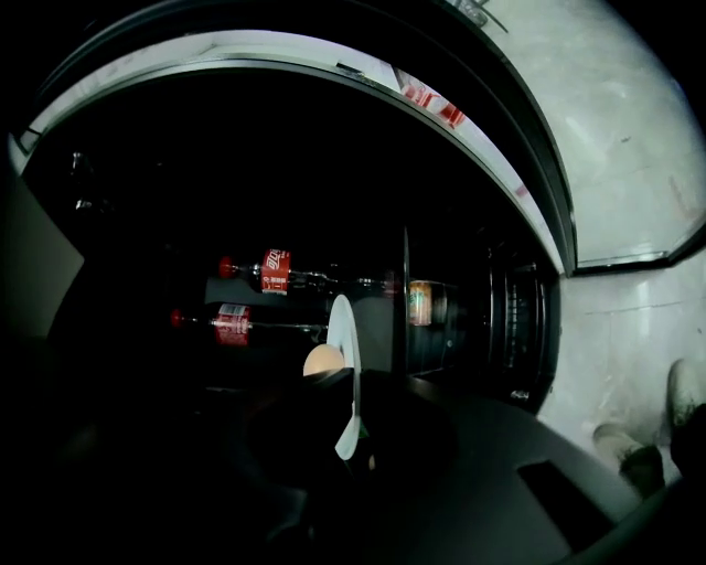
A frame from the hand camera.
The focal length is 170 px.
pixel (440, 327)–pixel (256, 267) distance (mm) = 478
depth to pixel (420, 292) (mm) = 405
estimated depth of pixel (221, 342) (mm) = 185
